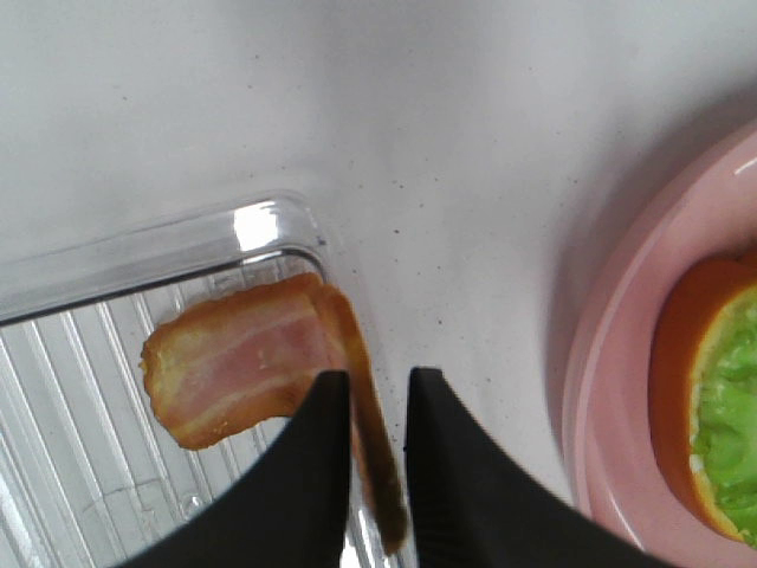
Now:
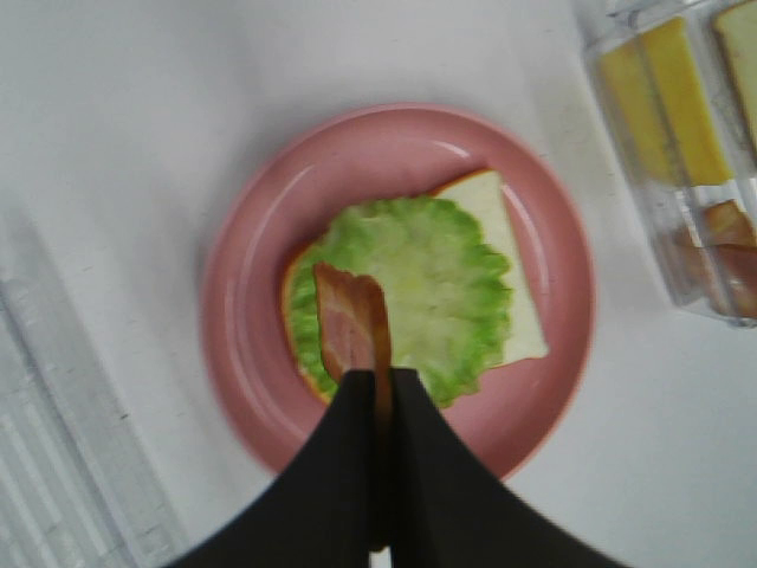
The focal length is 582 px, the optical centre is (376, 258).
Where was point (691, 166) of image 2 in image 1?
out of view
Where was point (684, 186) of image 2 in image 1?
out of view
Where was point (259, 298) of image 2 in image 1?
[628, 332]
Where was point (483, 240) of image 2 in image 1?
out of view
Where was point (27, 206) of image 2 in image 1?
[329, 119]
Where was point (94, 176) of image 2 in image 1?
[434, 90]
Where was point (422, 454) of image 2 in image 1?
on the gripper
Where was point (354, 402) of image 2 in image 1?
on the gripper
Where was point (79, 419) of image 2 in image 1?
hidden
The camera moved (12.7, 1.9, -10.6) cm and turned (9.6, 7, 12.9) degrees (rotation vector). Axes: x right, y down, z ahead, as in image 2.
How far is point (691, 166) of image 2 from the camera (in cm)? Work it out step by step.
Match in image 1: out of view, so can't triangulate
Estimated depth: about 30.5 cm
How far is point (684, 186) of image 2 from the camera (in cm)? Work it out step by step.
Match in image 1: out of view, so can't triangulate
Estimated depth: about 31.4 cm
